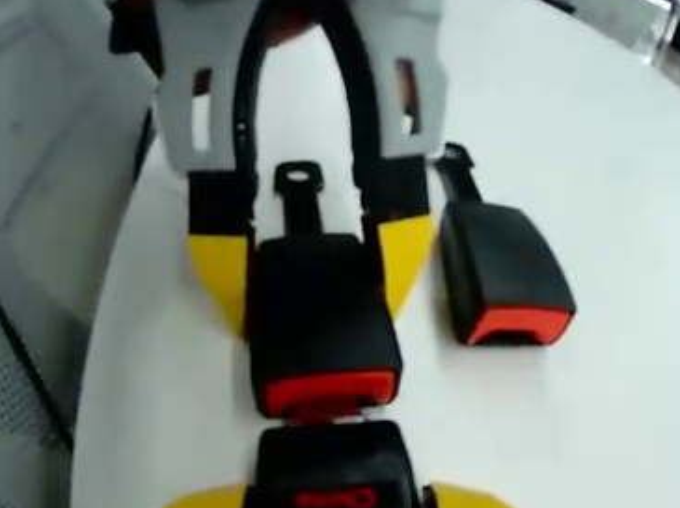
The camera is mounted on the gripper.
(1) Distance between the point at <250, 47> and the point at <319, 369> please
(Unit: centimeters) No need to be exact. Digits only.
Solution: 11
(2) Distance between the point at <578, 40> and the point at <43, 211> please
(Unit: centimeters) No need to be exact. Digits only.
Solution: 110
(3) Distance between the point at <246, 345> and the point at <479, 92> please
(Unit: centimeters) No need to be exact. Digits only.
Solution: 34
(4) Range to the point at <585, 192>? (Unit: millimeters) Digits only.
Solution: 260
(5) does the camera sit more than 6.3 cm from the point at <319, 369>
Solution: Yes.
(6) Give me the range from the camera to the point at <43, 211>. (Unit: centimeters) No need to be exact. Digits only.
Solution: 17
